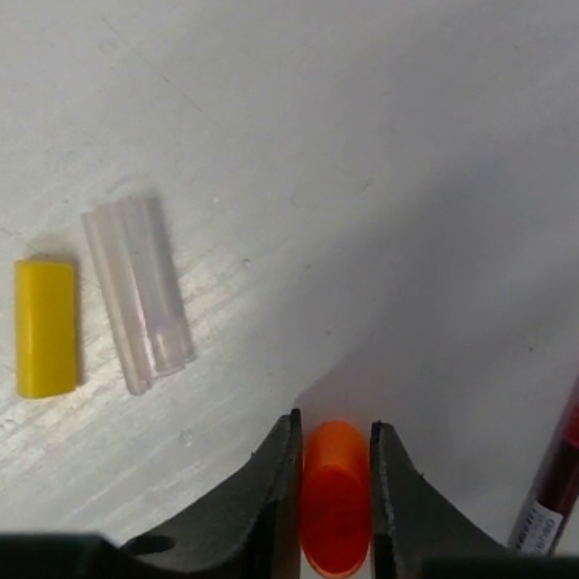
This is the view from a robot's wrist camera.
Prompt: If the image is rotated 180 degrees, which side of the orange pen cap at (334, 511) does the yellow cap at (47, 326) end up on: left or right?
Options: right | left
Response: right

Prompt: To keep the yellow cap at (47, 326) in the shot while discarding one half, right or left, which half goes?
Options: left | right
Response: right

